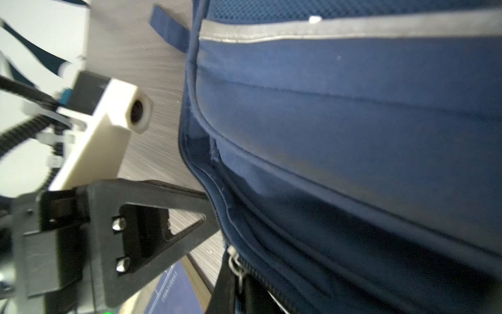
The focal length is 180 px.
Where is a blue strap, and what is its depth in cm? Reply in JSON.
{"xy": [171, 31], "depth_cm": 21.7}
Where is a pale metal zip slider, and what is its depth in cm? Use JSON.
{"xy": [238, 269], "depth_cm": 7.6}
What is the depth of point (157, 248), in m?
0.12
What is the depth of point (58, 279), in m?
0.08
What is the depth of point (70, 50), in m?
0.45
